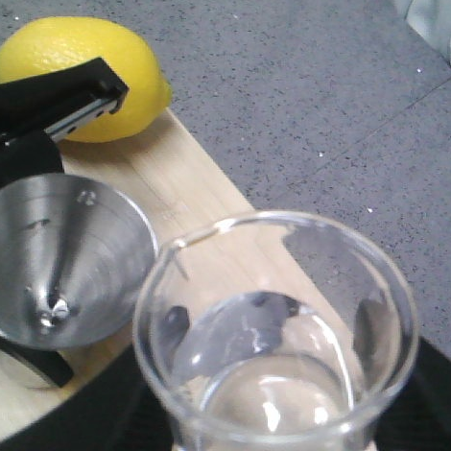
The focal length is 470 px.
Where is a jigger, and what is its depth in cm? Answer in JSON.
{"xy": [60, 249], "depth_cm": 14.5}
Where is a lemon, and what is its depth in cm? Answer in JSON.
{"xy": [54, 43], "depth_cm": 23.0}
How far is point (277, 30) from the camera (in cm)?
42.3
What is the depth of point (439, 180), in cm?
41.1
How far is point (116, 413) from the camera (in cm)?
7.1
